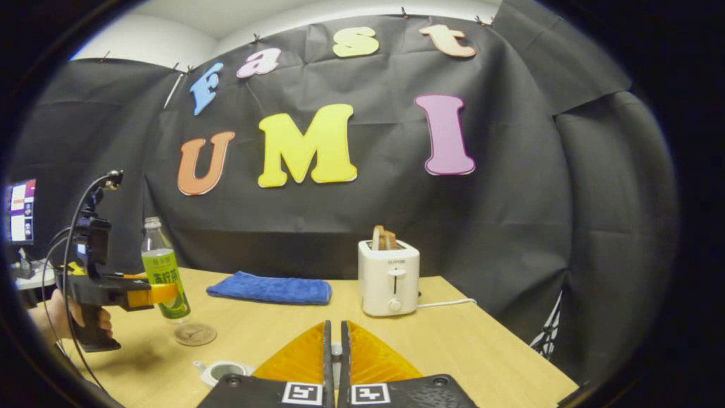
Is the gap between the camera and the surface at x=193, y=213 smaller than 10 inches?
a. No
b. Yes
a.
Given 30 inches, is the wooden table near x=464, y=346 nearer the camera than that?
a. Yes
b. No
a.
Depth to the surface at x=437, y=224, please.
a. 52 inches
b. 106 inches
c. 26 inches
c.
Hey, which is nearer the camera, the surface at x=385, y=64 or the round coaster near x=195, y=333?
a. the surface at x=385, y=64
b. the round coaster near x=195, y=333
b.
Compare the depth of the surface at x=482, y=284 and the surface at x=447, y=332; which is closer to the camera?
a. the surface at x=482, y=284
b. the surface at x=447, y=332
b.
